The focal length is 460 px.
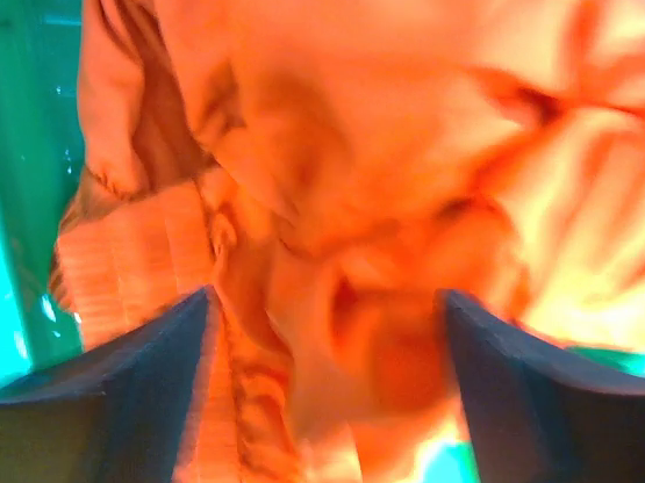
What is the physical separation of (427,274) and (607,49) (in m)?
0.124

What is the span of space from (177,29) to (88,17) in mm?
27

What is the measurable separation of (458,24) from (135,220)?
12.9 centimetres

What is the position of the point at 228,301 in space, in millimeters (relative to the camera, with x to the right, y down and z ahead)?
(-31, 20, 151)

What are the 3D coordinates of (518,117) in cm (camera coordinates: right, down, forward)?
(7.2, -4.6, 16.4)

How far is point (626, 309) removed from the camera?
25.5 cm

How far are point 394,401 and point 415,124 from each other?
90mm

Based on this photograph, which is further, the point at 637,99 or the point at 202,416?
the point at 637,99

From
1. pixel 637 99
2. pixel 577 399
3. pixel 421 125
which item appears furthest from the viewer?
pixel 637 99

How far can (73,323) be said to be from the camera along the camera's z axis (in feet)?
0.546

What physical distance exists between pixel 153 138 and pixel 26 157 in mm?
39

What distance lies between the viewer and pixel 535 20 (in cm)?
16.8

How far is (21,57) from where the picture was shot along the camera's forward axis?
0.485ft

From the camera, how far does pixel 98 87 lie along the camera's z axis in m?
0.150

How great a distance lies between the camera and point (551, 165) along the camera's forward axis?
166 millimetres

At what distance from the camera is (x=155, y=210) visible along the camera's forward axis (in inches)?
6.06

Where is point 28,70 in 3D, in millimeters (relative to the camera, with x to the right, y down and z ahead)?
(-96, -56, 151)

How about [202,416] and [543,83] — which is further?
[543,83]

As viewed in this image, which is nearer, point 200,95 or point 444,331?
point 444,331

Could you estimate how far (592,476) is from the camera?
0.062m

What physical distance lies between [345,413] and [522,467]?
0.222 ft

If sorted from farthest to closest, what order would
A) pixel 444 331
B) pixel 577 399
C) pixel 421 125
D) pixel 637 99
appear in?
pixel 637 99, pixel 421 125, pixel 444 331, pixel 577 399

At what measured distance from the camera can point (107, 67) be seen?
0.149 meters
